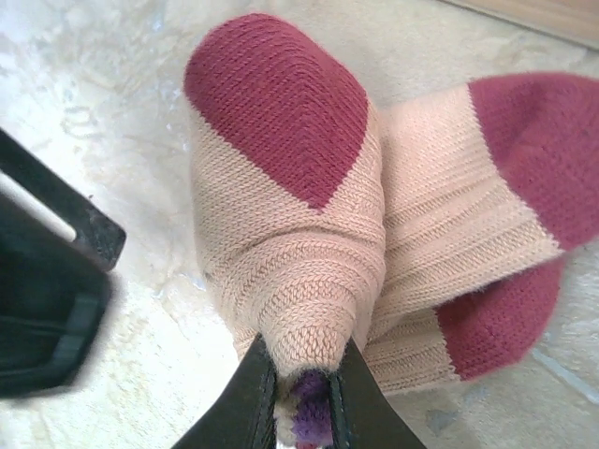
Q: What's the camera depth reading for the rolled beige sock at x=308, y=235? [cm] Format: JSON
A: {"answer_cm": 8.5}
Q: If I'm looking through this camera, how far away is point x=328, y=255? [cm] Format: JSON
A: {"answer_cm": 8.3}
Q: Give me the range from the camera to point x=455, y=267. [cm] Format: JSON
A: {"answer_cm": 9.4}
